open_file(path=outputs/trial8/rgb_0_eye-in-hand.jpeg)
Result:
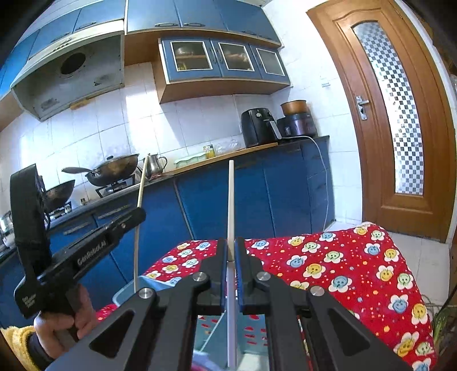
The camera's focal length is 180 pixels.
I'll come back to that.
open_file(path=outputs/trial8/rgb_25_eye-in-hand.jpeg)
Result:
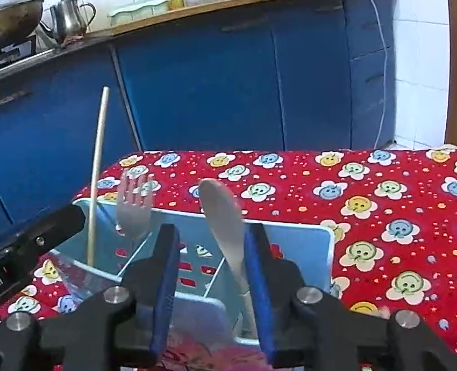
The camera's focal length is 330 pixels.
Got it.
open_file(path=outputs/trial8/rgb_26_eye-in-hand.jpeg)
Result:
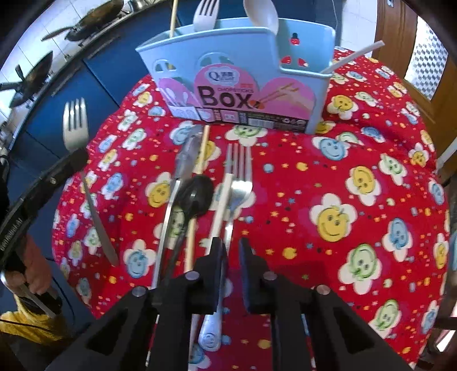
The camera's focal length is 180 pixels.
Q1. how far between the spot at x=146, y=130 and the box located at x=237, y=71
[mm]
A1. 158

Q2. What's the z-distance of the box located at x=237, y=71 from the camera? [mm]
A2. 118

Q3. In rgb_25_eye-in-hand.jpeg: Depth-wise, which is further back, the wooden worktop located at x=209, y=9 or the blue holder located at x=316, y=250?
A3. wooden worktop

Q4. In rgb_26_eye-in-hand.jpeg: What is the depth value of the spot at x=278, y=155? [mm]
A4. 153

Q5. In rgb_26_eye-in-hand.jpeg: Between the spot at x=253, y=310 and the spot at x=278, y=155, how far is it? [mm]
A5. 129

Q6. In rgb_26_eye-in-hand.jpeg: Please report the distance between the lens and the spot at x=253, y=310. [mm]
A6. 67

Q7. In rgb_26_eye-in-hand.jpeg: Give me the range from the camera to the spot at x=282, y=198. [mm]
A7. 138

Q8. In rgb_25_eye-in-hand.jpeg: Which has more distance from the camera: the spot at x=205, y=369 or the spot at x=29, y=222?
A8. spot at x=205, y=369

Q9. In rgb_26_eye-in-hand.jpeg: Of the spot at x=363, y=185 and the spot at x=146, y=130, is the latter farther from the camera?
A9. yes

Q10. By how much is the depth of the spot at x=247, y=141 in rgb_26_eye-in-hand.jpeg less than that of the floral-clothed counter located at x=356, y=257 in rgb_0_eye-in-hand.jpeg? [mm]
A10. 83

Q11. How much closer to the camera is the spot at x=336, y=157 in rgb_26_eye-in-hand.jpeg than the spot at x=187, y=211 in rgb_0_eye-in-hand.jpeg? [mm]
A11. 612

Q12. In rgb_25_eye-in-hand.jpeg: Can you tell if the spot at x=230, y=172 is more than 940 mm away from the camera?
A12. no

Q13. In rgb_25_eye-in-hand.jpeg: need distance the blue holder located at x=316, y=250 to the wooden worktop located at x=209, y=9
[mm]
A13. 728

